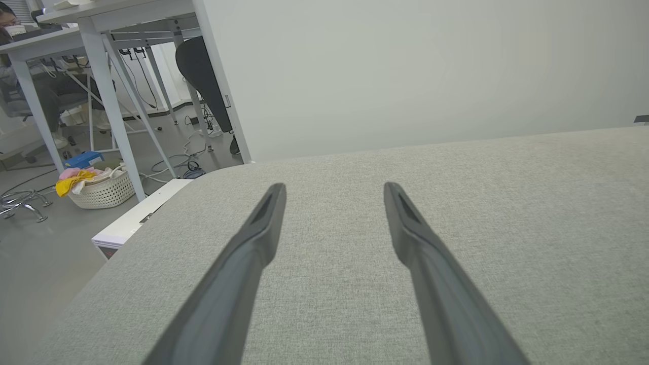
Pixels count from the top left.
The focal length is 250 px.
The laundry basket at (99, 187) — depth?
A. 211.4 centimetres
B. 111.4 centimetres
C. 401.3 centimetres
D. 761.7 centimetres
B
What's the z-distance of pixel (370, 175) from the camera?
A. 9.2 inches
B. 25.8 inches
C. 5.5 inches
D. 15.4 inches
D
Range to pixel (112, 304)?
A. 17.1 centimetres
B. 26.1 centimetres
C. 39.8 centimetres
B
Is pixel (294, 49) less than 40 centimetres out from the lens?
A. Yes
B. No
B
